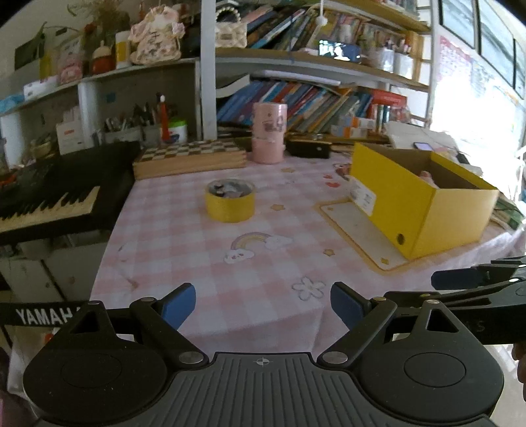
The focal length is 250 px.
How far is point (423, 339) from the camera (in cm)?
5.9
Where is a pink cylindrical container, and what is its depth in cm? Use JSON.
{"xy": [269, 131], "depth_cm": 61.1}
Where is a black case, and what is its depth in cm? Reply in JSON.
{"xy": [309, 149], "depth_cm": 71.5}
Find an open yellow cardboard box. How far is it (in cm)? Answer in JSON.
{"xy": [424, 200], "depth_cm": 28.5}
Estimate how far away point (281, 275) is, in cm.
30.4
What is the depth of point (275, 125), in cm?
60.7
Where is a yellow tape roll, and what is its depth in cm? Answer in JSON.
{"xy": [229, 203], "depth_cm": 38.9}
